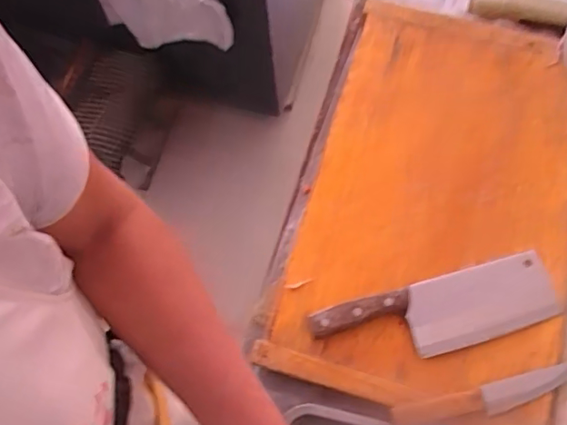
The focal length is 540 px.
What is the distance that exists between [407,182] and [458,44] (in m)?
0.24

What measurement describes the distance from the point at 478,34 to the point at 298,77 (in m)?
1.44

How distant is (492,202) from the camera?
0.73 m

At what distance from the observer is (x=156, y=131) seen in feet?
6.51

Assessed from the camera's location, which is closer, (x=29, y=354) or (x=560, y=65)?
(x=29, y=354)

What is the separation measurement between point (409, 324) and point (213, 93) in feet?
3.68

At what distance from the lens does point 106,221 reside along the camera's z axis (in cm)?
41.5

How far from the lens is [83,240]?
417 millimetres

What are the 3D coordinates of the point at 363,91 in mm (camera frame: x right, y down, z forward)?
(119, -179, 799)

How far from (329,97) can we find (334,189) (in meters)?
0.19

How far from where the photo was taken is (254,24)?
4.352 ft

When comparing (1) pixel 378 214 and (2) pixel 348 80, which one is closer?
(1) pixel 378 214

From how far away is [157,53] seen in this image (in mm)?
1512

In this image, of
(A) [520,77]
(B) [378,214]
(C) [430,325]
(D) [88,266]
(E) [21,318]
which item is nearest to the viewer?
(E) [21,318]

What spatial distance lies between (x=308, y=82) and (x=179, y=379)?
1889 millimetres

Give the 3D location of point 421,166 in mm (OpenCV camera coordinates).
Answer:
(194, -64, 753)

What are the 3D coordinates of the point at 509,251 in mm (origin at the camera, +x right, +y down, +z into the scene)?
(298, 51, 702)

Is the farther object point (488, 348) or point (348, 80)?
point (348, 80)

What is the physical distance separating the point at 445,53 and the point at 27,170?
0.67 metres

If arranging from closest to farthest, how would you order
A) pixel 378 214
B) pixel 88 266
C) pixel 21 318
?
pixel 21 318, pixel 88 266, pixel 378 214

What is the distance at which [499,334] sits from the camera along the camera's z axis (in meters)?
0.66

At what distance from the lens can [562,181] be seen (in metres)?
0.74

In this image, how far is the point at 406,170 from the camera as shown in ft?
2.47
